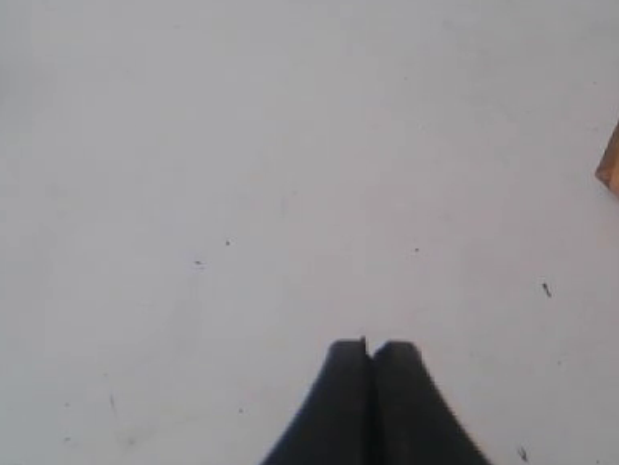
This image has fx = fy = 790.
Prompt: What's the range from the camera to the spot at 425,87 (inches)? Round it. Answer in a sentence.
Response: In camera coordinates, the spot at 425,87 has a depth of 16 inches.

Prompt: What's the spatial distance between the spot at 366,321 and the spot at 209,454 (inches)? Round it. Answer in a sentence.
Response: The straight-line distance between the spot at 366,321 and the spot at 209,454 is 3 inches.

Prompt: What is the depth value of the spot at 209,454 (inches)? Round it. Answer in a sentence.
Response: Relative to the camera, the spot at 209,454 sits at a depth of 10 inches.

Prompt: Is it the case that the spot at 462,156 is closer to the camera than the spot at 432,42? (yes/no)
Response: Yes

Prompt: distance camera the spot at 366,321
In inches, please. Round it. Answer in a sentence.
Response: The picture puts the spot at 366,321 at a depth of 12 inches.

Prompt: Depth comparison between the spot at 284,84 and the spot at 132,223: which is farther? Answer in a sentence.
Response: Between the spot at 284,84 and the spot at 132,223, the object deeper in the scene is the spot at 284,84.

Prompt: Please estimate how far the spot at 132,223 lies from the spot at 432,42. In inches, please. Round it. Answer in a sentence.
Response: The straight-line distance between the spot at 132,223 and the spot at 432,42 is 8 inches.

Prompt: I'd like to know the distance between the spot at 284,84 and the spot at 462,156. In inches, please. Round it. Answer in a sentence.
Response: The estimated distance from the spot at 462,156 to the spot at 284,84 is 4 inches.

